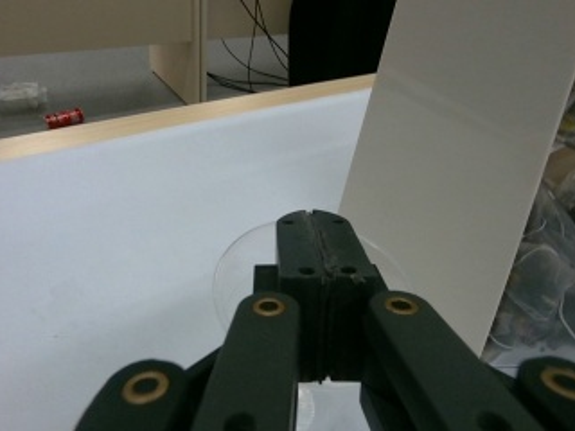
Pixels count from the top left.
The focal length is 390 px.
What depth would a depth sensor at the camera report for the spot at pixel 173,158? Maybe 0.34 m.
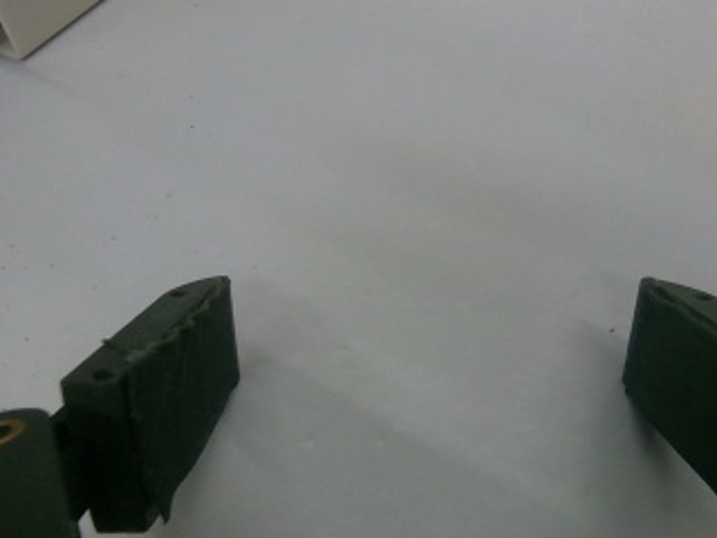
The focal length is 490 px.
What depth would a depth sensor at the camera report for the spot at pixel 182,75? Maybe 0.20 m.
